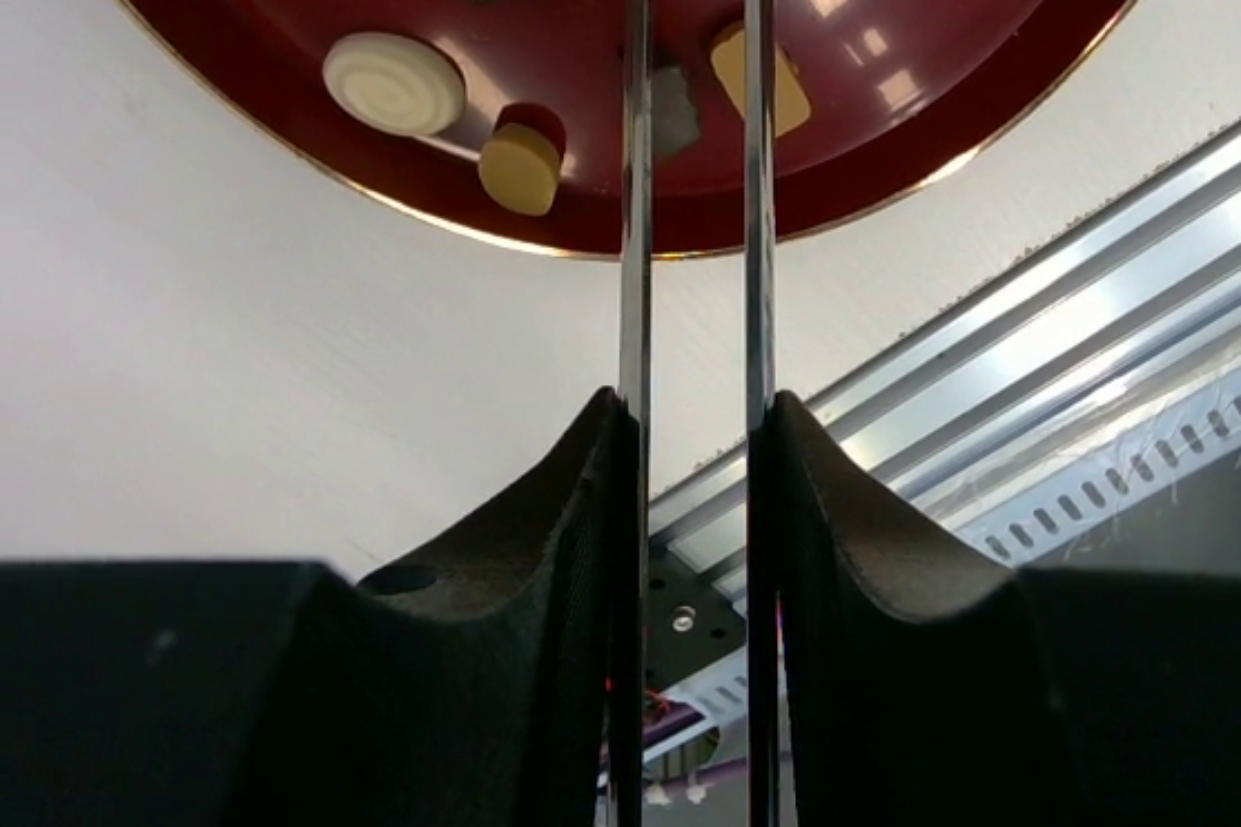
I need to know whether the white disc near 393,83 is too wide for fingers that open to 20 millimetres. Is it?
yep
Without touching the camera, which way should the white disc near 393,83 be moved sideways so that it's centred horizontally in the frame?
right
